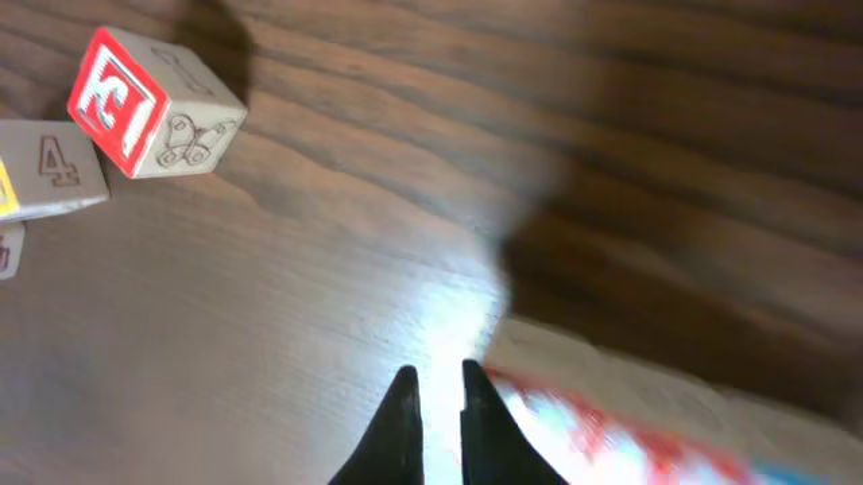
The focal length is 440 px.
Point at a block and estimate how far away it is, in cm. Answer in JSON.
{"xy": [154, 107], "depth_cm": 11.3}
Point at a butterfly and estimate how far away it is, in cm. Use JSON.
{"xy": [190, 142], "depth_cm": 12.9}
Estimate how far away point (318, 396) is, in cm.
15.5
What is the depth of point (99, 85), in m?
0.118
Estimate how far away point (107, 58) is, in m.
0.116
